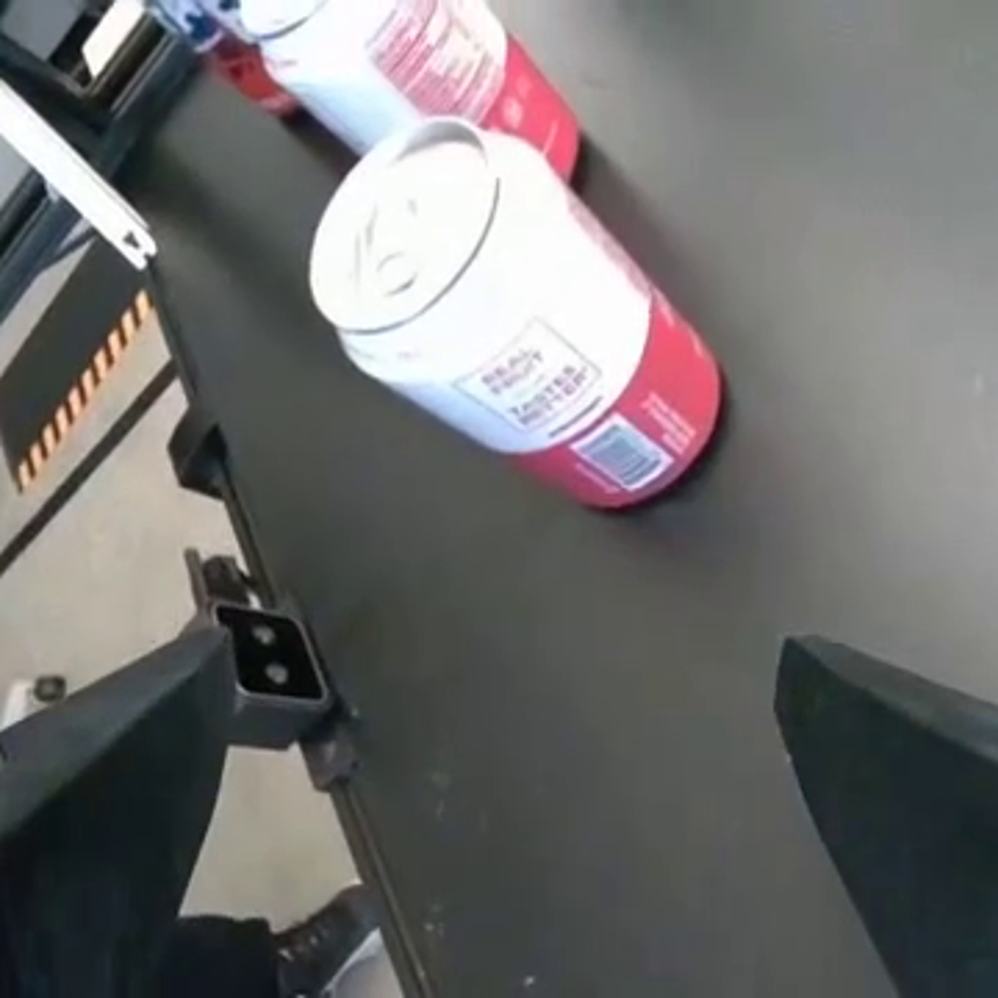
[INFO] the can @ <492, 306> longest visible dimension: 5.0 in
[INFO] the can @ <492, 306> aperture needed: 2.4 in
[INFO] depth at the can @ <492, 306>: 7.8 in
